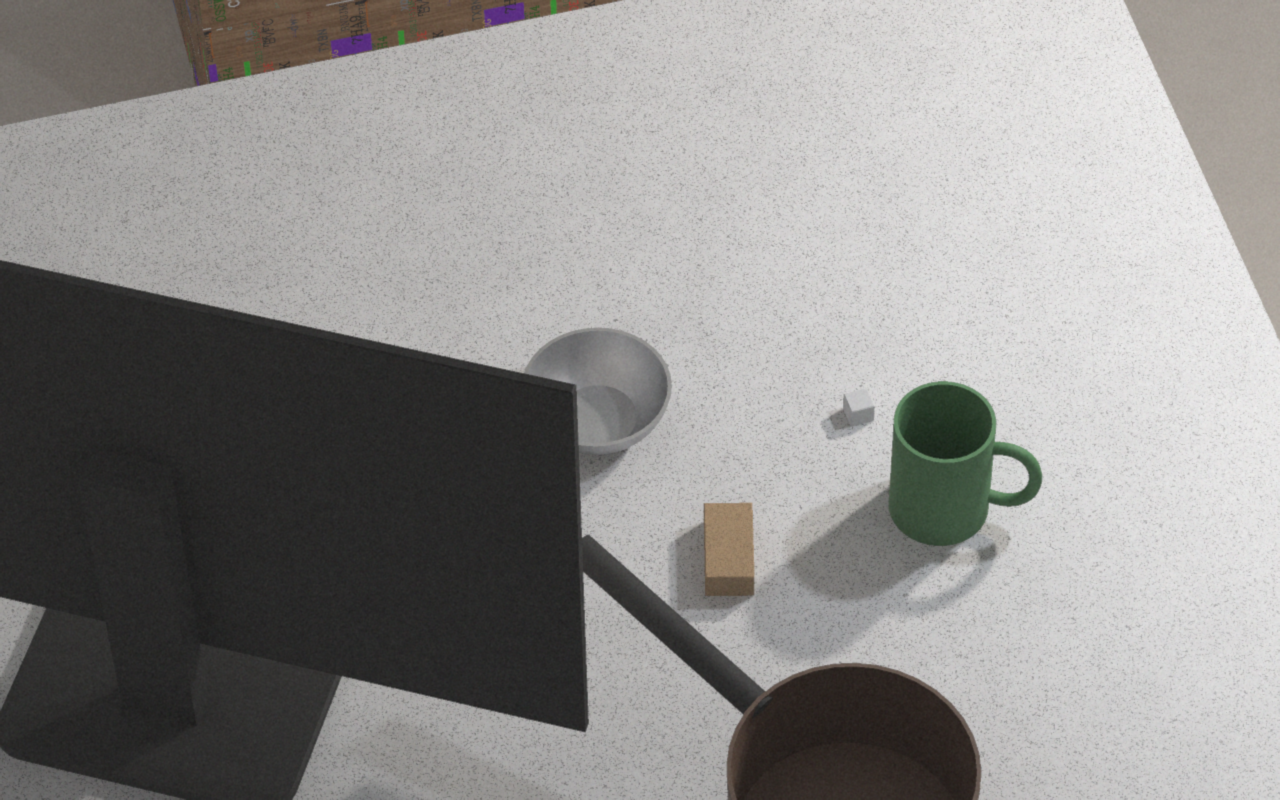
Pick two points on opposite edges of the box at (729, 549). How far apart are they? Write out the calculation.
Real span ≈ 3.5 cm
Opposite edges: (704, 549), (753, 549)
Span in the image = 753 - 704 = 49 px
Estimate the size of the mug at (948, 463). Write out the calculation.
Real span ≈ 11.2 cm
Opposite edges: (906, 395), (984, 522)
Span in the image = sqrt((984 - 906)^2 + (522 - 395)^2) = 149 px
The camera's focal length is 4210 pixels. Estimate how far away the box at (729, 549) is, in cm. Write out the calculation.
Distance = focal length * real span / span in the image = 4210 * 3.5 / 49 = 300.7 cm
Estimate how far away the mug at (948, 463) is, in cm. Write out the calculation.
Distance = focal length * real span / span in the image = 4210 * 11.2 / 149 = 316.5 cm
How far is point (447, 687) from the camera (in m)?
2.85
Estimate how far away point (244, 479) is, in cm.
272.6
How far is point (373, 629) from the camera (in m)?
2.82
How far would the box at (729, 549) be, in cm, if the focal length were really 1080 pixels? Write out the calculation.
Distance = focal length * real span / span in the image = 1080 * 3.5 / 49 = 77.1 cm
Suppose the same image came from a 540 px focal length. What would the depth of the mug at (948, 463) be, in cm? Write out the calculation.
Distance = focal length * real span / span in the image = 540 * 11.2 / 149 = 40.6 cm
